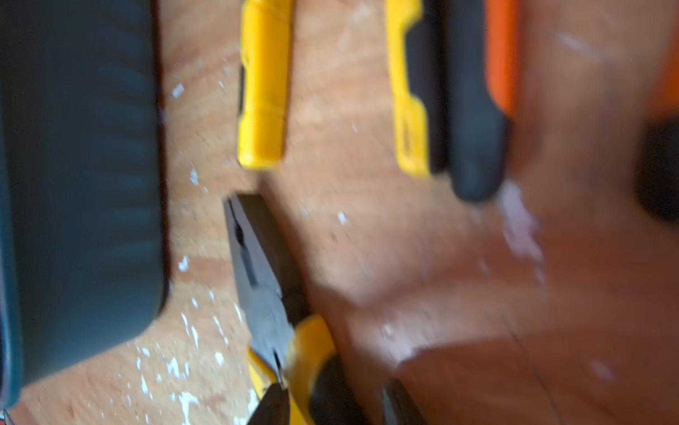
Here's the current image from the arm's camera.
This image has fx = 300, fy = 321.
Give the depth of pixel (567, 326) relative to the camera. Tell me briefly.
Answer: Looks like 2.8 inches.
What's the range from the camera to pixel (454, 370)? Tell me briefly.
Answer: 3.4 inches or so.
Which lies at the greater depth: pixel (523, 192) or pixel (255, 246)? Tell me briefly.
Answer: Pixel (255, 246) is deeper.
From this vantage point, how far off is pixel (249, 128)? Tell me briefly.
Answer: About 4.2 inches.
Let me know the depth of pixel (370, 35). Tell me briefly.
Answer: 3.8 inches from the camera.
Camera-to-pixel (422, 322) range? Tell me briefly.
Answer: 3.5 inches, roughly.
